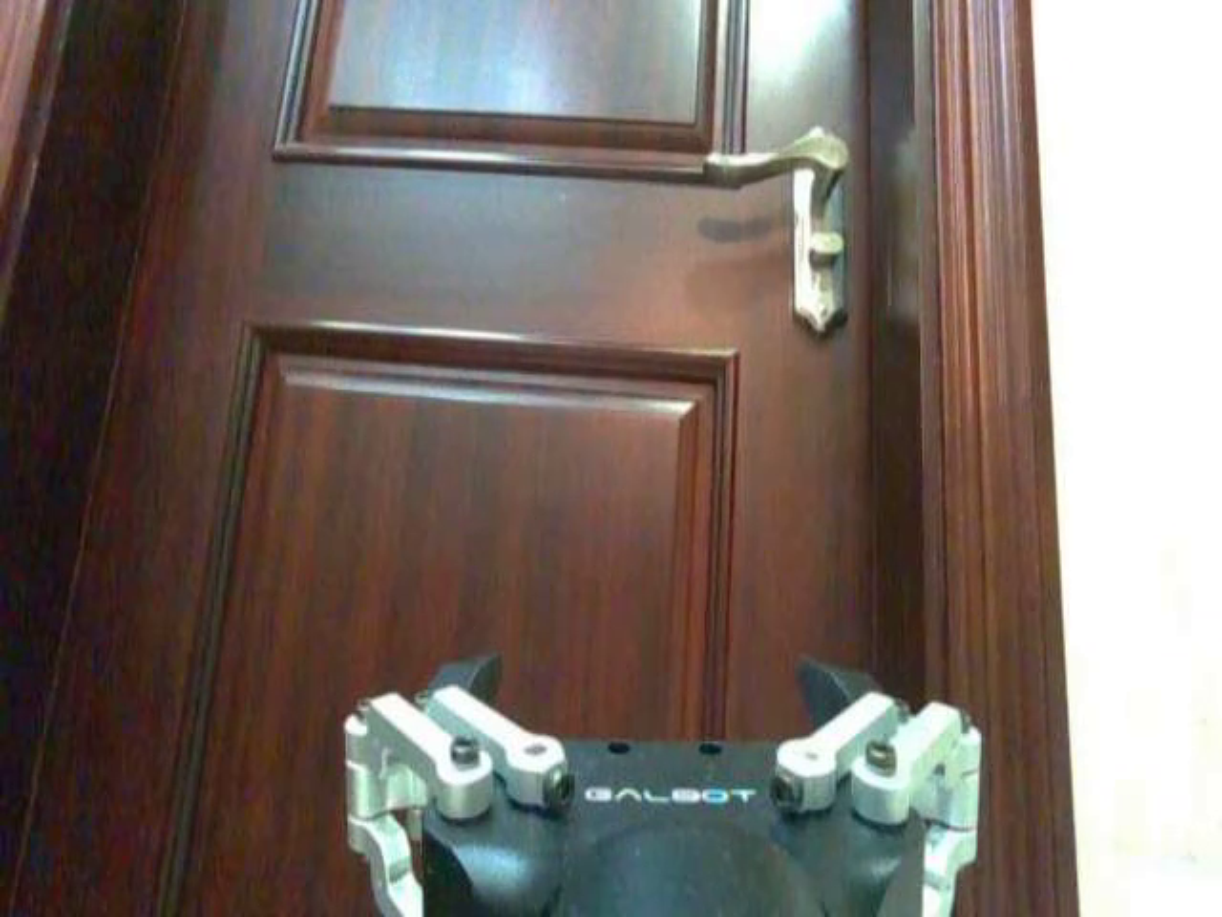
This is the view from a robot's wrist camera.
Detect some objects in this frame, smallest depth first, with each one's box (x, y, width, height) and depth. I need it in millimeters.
- brass door handle: [703, 128, 147, 206], 524 mm
- brown wooden door: [17, 0, 857, 913], 562 mm

